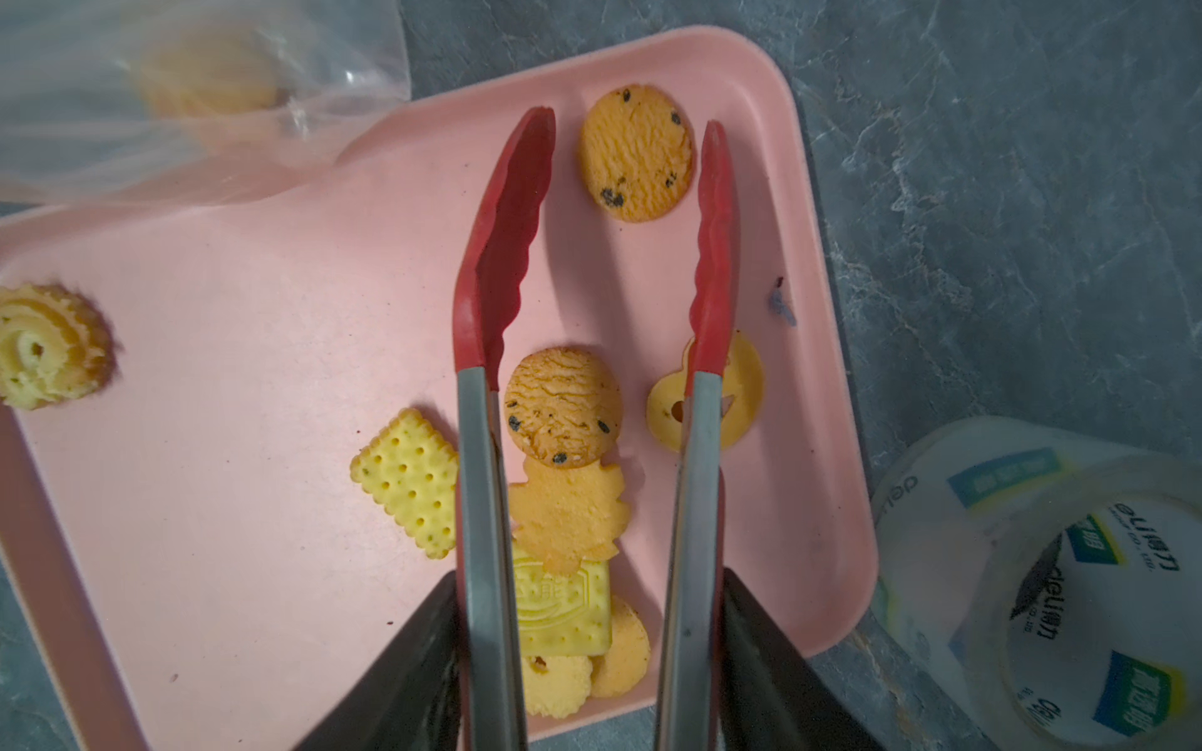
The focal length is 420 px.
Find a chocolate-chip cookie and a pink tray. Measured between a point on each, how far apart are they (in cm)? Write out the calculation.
Chocolate-chip cookie: pixel (636, 151), depth ~ 14.8 cm
Pink tray: pixel (259, 391), depth ~ 15.6 cm
Offset across the image ~ 16.0 cm
Depth offset = 15.6 - 14.8 = 0.8 cm
Straight-line distance = sqrt(offset across the image**2 + depth offset**2) = sqrt(16.0**2 + 0.8**2) = 16.0 cm
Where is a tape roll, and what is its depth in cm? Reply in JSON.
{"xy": [1054, 586], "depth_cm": 17.8}
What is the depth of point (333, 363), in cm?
15.6
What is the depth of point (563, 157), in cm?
15.3
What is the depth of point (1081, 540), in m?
0.172
